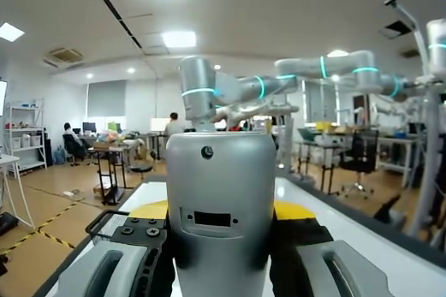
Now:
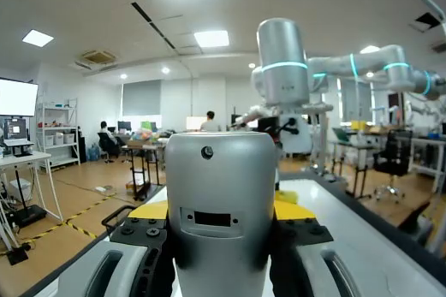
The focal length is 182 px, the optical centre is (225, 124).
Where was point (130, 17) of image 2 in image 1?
[101, 14]
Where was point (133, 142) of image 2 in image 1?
[99, 144]
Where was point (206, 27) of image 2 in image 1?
[174, 27]
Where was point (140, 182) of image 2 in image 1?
[108, 186]
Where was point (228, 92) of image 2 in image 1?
hidden
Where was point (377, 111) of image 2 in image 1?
[341, 112]
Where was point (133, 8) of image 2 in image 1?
[104, 4]
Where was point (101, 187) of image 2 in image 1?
[69, 192]
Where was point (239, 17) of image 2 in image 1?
[208, 18]
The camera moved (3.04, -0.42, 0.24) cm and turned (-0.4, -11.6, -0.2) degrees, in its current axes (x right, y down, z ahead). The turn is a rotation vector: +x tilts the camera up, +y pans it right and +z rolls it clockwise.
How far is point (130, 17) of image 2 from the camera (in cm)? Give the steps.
Same point in image 1: (101, 14)
Lens distortion: too large to triangulate
Depth ≈ 211.7 cm
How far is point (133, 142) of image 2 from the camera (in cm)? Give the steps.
Same point in image 1: (99, 144)
Lens distortion: too large to triangulate
Depth ≈ 207.1 cm
